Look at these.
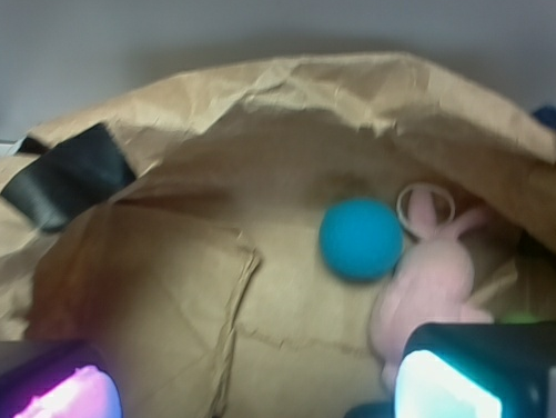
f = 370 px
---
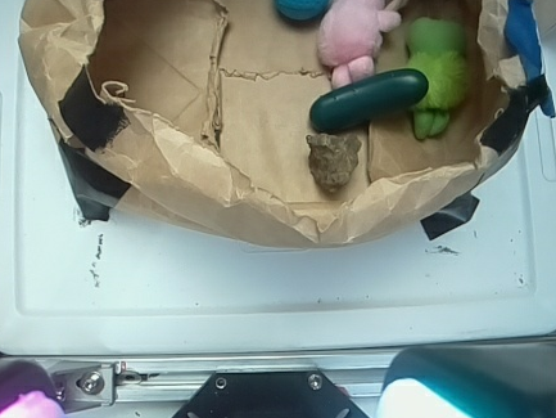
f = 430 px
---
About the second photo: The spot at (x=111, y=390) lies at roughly 25.7cm from the camera.
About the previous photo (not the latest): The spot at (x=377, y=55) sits 11.8cm from the camera.
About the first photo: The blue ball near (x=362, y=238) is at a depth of 17.4cm.
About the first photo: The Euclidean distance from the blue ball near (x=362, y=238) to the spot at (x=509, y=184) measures 6.2cm.
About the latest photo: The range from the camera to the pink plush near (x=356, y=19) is 27.8cm.
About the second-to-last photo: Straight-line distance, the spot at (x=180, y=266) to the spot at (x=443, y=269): 13.2cm.
